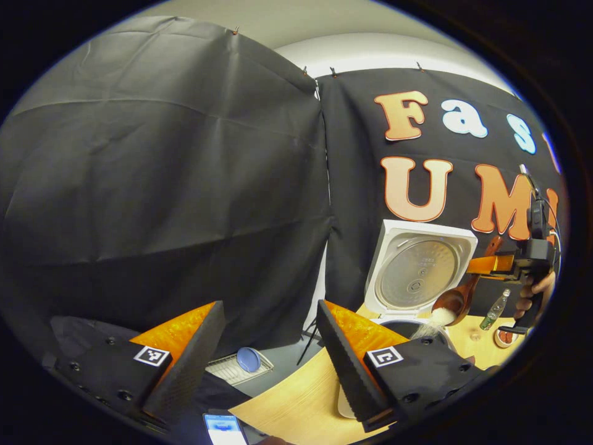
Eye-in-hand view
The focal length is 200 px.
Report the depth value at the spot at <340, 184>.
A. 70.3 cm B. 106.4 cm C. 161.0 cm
B. 106.4 cm
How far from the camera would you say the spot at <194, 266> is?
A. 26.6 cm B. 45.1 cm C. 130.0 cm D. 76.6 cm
B. 45.1 cm
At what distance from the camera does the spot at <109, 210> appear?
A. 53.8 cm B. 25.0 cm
B. 25.0 cm
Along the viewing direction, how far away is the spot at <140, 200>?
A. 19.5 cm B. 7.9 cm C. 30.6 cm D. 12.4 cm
C. 30.6 cm
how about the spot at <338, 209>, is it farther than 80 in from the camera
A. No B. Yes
A. No
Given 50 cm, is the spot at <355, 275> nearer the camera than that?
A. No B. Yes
A. No
